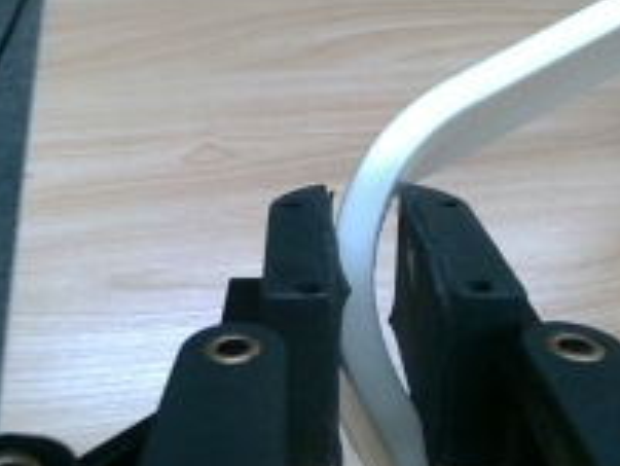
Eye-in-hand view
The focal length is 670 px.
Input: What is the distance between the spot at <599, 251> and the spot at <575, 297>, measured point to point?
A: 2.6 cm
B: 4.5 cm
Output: A
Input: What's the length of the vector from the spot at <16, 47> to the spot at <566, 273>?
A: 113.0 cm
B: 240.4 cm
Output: A
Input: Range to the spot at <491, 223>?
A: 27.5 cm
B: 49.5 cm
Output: A
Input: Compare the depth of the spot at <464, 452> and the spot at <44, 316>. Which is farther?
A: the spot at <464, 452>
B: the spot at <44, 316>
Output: B
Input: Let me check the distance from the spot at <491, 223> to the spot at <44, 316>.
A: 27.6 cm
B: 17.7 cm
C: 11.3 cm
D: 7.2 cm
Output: B
